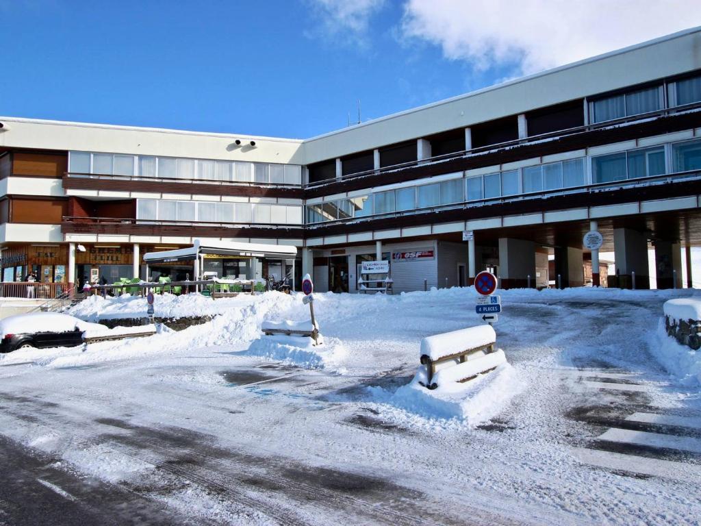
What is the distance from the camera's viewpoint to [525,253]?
34.9 m

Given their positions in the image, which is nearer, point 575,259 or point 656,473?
point 656,473

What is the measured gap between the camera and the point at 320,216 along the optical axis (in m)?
40.4

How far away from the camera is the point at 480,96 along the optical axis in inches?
1253

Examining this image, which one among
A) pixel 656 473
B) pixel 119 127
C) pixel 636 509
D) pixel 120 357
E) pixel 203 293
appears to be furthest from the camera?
pixel 119 127

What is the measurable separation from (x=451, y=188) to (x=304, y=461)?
29.3 metres

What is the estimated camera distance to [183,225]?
37.9m

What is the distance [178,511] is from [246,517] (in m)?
0.58

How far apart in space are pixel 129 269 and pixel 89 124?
10.7m

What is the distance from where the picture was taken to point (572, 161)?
1112 inches

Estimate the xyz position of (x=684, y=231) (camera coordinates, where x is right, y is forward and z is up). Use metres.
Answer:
(20.80, 32.03, 1.94)

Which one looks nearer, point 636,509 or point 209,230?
point 636,509

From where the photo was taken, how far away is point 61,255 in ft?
122

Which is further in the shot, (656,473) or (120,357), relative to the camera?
(120,357)

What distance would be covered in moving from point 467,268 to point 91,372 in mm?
29523

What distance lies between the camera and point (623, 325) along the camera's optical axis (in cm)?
1408

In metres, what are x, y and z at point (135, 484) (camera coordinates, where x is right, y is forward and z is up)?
(-1.96, 4.71, -2.02)

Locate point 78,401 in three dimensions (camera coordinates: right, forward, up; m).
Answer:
(-4.55, 8.61, -2.31)

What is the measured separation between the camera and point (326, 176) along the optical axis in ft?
135

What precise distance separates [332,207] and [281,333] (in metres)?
26.5

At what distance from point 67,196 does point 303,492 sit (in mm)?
38599

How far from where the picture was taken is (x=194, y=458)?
546cm

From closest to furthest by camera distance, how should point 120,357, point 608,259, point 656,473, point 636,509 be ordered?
point 636,509
point 656,473
point 120,357
point 608,259
